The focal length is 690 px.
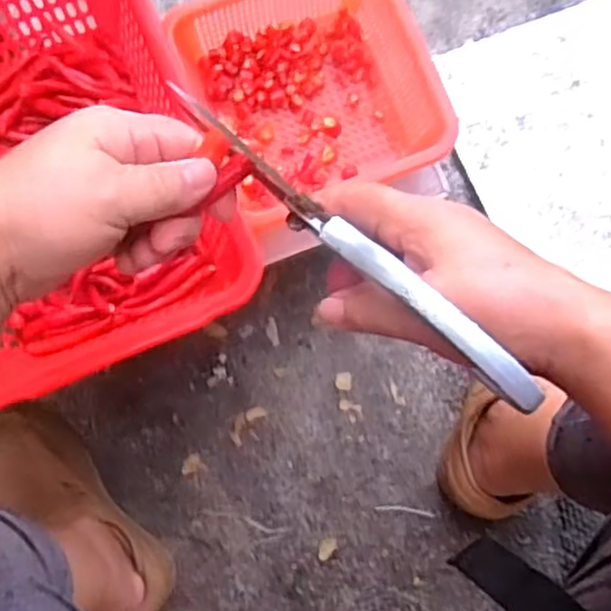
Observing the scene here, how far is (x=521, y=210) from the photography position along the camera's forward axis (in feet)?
2.509

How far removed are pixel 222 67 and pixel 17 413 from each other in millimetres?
396

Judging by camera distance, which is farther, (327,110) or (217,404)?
(217,404)

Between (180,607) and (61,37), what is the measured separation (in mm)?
548

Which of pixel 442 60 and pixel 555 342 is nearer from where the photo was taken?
pixel 555 342

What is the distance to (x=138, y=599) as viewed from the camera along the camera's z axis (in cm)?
66.2

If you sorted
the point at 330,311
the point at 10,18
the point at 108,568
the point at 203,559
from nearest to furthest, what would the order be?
the point at 330,311
the point at 10,18
the point at 108,568
the point at 203,559

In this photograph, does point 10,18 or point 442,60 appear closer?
point 10,18

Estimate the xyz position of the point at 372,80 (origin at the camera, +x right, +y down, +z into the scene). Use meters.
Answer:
(0.053, -0.178, 0.548)

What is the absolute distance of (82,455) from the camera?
70.2 cm

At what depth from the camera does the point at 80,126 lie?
0.894ft

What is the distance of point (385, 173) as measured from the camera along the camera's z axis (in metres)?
0.514

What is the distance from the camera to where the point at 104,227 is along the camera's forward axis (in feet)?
0.891

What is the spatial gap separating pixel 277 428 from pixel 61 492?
22.1 centimetres

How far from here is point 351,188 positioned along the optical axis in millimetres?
319

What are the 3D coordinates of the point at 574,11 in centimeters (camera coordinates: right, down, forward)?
(31.2, -34.3, 81.1)

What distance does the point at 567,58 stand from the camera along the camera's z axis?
799mm

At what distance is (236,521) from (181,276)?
1.042 feet

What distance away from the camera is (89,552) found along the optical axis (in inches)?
23.53

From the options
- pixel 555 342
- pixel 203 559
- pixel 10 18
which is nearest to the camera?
pixel 555 342

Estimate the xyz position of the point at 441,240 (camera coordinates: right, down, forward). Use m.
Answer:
(0.054, -0.026, 0.281)

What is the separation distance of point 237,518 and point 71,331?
314 millimetres
